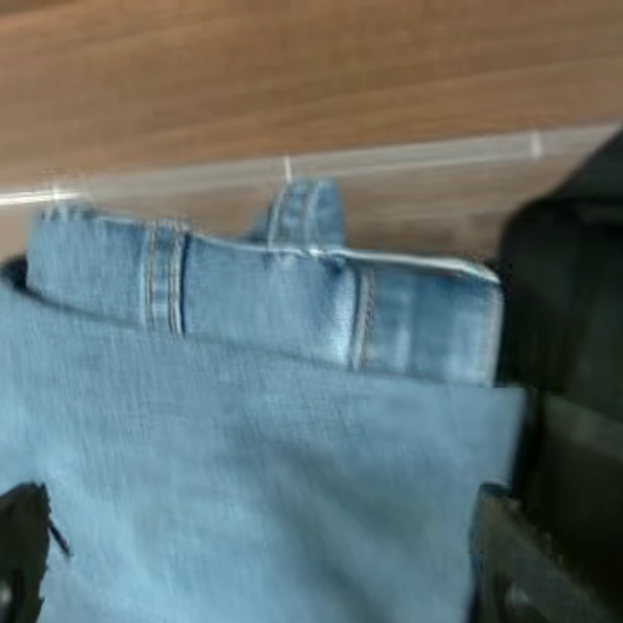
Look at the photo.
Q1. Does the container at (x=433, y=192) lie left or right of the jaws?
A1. Right

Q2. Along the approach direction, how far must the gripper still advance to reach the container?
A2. About 24.5cm

